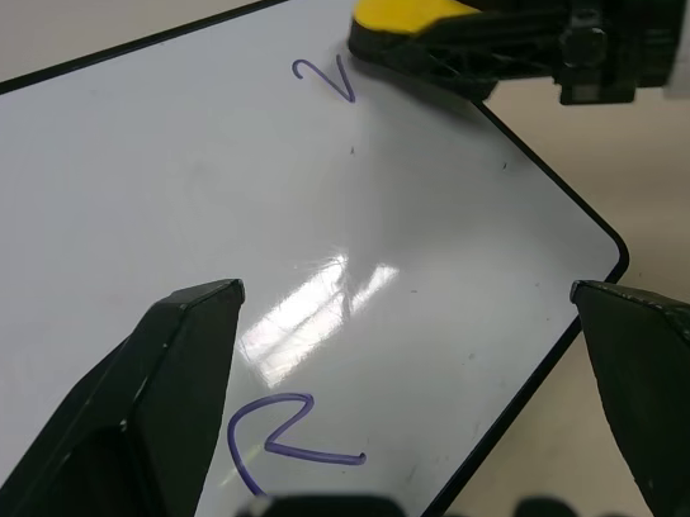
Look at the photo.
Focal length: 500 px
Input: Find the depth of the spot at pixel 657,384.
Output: Close to 73 mm.
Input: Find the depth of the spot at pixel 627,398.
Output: Close to 82 mm.
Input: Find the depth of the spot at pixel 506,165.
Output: Close to 221 mm.
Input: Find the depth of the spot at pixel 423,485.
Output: Close to 152 mm.
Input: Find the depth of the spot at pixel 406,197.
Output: Close to 198 mm.
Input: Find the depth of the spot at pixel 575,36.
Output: Close to 152 mm.
